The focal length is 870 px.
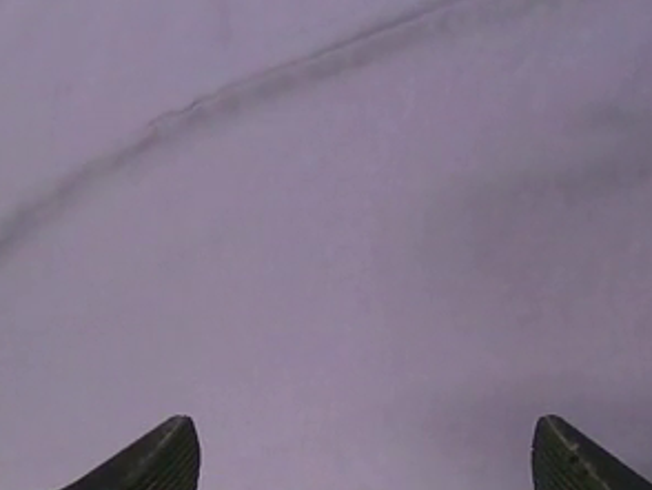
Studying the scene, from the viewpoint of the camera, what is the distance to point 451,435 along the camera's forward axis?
8.38 inches

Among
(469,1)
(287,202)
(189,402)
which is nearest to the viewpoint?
(469,1)

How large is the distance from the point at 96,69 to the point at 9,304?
119 mm

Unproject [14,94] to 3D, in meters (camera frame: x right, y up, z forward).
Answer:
(-0.123, 0.059, 0.357)

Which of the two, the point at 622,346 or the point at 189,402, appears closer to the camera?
the point at 622,346

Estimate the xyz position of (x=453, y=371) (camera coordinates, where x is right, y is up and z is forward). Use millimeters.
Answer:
(31, -31, 211)

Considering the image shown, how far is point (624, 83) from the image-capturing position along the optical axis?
0.580ft

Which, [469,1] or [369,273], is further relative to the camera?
[369,273]

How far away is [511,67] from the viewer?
19.6cm

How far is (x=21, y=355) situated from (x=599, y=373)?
266 millimetres

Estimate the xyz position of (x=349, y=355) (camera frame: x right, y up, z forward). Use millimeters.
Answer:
(6, -30, 236)

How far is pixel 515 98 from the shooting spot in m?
0.195

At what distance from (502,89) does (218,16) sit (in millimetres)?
103

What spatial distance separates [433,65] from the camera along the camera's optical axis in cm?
21.0

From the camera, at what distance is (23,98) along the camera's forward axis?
13.89 inches

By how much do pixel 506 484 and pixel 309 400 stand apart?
68 mm

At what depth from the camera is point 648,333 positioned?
175mm

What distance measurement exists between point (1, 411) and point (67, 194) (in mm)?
118

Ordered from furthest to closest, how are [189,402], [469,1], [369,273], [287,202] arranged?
1. [189,402]
2. [287,202]
3. [369,273]
4. [469,1]

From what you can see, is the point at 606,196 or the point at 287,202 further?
the point at 287,202

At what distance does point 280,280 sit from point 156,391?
3.09 inches

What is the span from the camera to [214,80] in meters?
0.269

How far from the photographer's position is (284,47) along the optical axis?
9.69 inches
